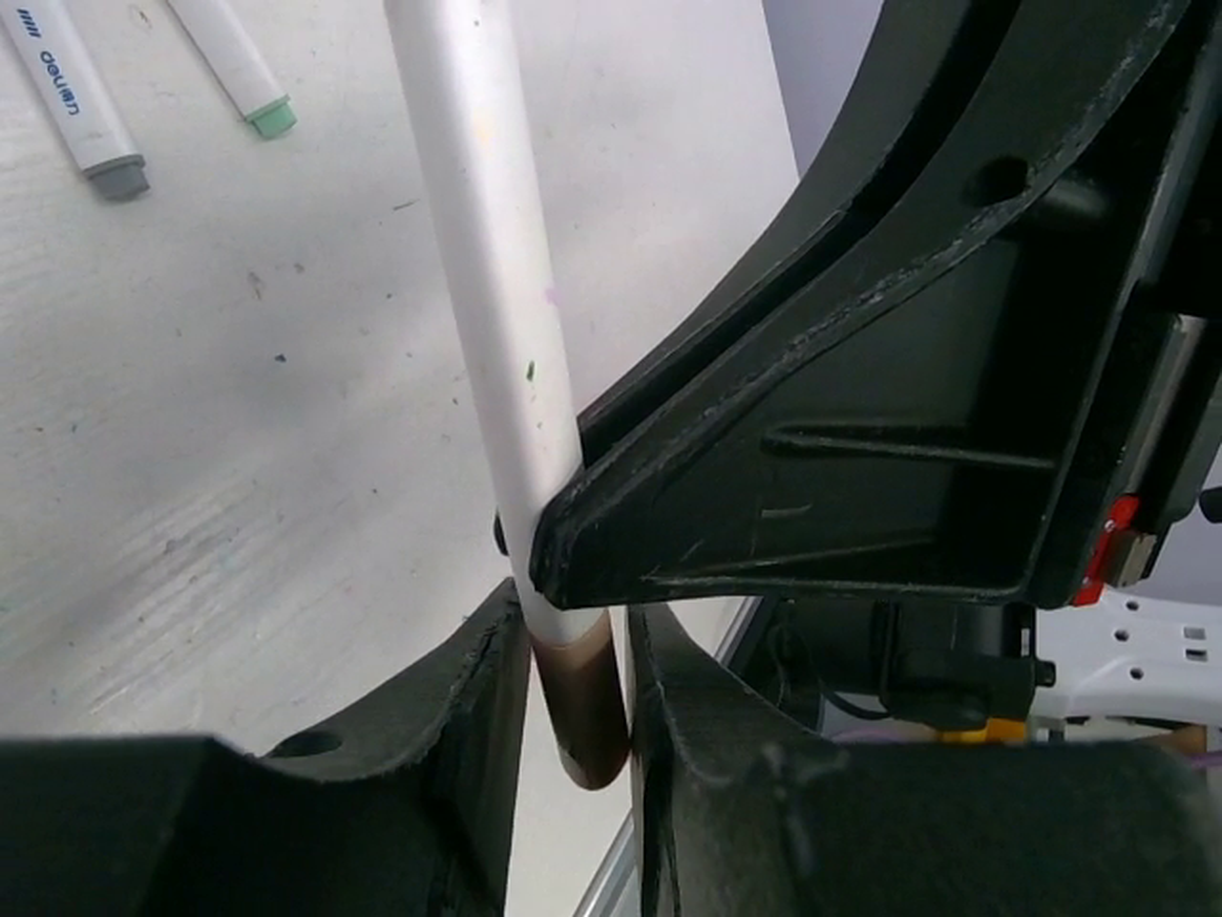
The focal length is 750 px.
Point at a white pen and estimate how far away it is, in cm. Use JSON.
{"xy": [48, 42], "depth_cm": 15.5}
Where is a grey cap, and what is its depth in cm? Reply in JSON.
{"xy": [121, 180], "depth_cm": 16.8}
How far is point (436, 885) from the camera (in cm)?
6.9
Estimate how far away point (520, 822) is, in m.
0.28
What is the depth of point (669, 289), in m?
0.39
